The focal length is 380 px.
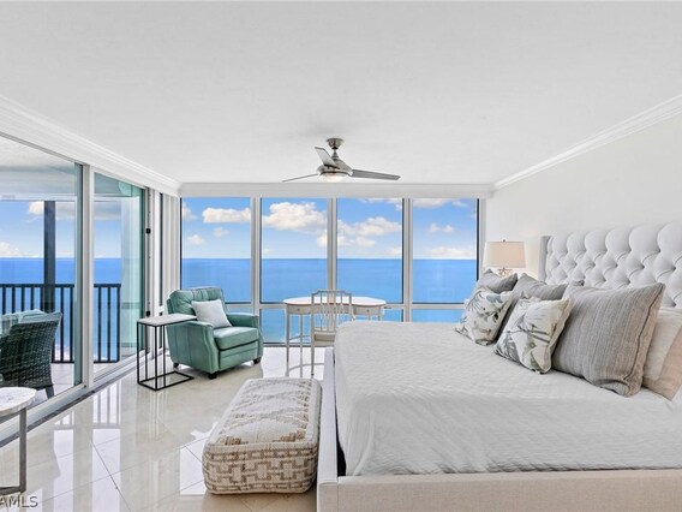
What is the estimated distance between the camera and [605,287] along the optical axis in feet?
9.22

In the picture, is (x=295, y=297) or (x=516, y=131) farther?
(x=295, y=297)

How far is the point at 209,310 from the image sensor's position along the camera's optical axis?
4.43 metres

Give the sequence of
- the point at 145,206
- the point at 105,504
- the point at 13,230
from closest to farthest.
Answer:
the point at 105,504
the point at 13,230
the point at 145,206

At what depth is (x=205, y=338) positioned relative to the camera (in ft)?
13.0

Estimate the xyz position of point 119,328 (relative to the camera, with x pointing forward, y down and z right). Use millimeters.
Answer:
(4306, 835, -2548)

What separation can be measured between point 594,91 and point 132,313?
492 centimetres

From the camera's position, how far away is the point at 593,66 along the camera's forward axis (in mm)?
1980

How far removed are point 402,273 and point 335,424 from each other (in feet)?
12.1

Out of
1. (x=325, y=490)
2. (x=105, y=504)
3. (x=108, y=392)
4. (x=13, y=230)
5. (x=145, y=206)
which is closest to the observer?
(x=325, y=490)

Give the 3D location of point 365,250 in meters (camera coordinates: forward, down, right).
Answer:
(5.74, -0.08, 0.37)

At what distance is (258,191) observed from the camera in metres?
5.36

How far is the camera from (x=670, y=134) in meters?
2.49

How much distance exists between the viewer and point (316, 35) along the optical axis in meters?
1.69

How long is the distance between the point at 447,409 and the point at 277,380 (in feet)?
5.16

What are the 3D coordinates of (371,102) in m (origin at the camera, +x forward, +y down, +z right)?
(2.44, -0.99, 0.20)

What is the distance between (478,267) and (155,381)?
4.48 metres

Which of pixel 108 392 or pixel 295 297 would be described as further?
pixel 295 297

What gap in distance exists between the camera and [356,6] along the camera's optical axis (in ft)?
4.93

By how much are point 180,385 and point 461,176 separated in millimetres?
4003

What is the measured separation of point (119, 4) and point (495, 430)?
236 cm

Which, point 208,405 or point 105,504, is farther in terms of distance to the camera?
point 208,405

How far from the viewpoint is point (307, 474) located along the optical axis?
207 cm
